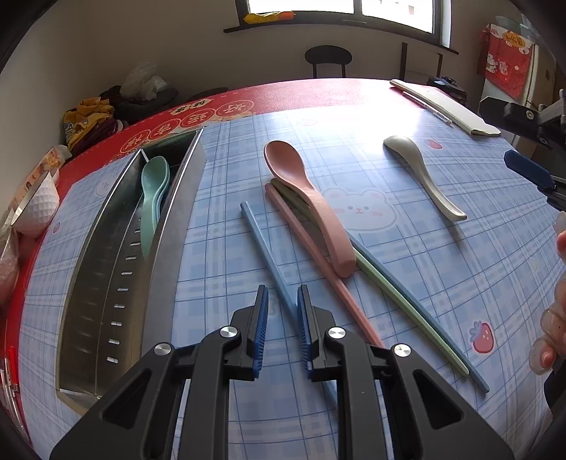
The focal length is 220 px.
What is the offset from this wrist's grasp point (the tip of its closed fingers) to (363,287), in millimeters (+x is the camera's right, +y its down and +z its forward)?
(54, 0, 3)

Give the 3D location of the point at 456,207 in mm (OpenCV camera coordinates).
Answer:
(158, -26, 149)

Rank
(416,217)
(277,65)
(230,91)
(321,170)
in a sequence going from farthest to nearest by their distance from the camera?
(277,65) → (230,91) → (321,170) → (416,217)

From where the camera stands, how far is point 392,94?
35.4 centimetres

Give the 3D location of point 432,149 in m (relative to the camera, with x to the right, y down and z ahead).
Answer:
(0.199, -0.113, 0.221)

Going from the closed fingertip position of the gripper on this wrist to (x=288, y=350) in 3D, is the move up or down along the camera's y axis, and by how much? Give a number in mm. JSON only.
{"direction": "down", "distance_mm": 33}

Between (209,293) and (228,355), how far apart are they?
8.0 cm

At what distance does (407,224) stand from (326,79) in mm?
454

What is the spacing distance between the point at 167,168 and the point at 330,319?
217 millimetres

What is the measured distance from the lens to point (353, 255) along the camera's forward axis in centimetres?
13.6

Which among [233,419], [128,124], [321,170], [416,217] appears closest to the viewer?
[233,419]

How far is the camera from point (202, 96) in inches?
34.48

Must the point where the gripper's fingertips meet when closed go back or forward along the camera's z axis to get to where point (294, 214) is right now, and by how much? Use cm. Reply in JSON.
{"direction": "forward", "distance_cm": 4.2}

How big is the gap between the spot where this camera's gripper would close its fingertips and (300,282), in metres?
0.017

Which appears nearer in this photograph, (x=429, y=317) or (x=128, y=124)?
(x=429, y=317)

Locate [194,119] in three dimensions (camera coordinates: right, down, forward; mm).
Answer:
(-163, -215, 342)

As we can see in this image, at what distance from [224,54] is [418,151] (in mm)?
1119

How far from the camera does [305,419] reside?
3.51 inches

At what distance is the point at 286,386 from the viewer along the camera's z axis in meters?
0.103

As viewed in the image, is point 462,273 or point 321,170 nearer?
point 462,273

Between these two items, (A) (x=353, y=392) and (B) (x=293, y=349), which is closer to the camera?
(A) (x=353, y=392)

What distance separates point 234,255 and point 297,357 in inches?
3.35

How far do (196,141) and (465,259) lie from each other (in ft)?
0.895

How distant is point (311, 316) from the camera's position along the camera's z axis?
0.292 feet

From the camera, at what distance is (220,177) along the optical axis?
0.218 m

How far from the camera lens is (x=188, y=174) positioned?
182 millimetres

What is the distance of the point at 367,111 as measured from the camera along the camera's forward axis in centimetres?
29.2
